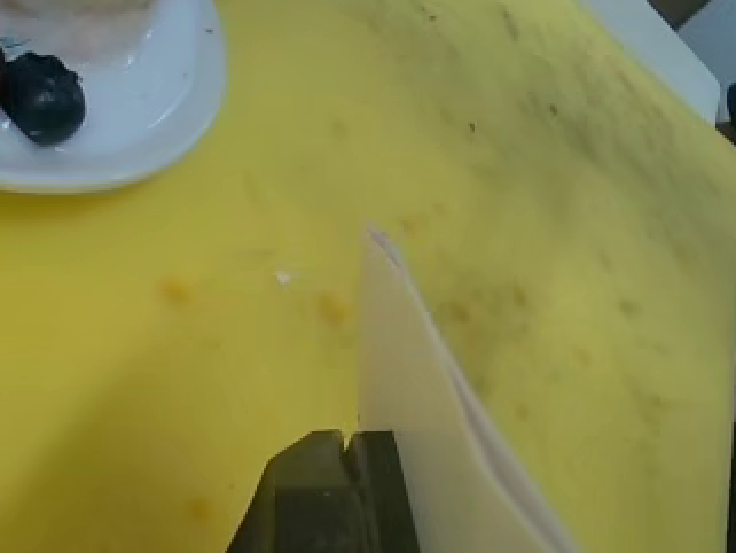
which farther the point at column 471, row 522 vs the point at column 390, row 421	The point at column 390, row 421
Distance (the point at column 429, row 499, the point at column 251, row 517)	14 millimeters
the point at column 303, row 533–the point at column 390, row 421 distance	21 millimeters
real distance the point at column 317, row 517 to the point at column 436, row 368	18 millimeters
depth at the point at column 436, row 368	75 millimeters
measured depth of the point at column 251, row 517	67 millimeters
